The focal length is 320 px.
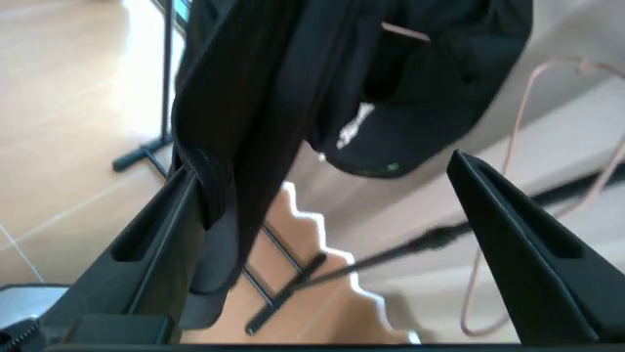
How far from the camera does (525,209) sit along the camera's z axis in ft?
0.348

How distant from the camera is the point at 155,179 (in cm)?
108.9

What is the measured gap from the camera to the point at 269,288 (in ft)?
3.606

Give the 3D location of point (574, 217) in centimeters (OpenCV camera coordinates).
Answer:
(50.7, 8.1, 59.4)

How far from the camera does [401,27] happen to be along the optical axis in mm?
408

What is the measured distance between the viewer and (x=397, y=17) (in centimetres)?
40.8

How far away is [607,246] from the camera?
0.590m

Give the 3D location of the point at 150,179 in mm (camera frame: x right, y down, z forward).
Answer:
(-544, 14, 1081)

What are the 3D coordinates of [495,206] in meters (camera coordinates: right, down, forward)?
(0.062, 0.011, 0.105)

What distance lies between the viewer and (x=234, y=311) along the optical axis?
1030 mm

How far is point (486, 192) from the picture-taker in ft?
0.354

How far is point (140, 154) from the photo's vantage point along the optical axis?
43.03 inches
